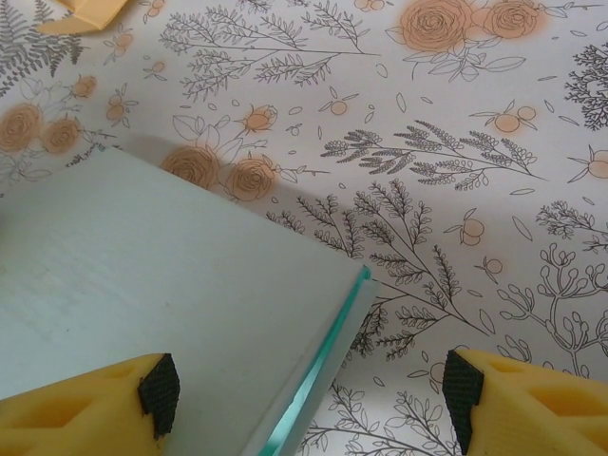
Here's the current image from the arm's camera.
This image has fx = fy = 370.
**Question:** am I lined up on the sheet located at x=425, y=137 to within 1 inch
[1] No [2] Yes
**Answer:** [1] No

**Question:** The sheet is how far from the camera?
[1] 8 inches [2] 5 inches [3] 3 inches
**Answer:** [1] 8 inches

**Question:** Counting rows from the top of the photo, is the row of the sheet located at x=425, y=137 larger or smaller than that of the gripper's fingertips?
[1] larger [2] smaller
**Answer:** [2] smaller

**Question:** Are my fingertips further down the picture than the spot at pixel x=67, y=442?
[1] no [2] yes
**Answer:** [1] no

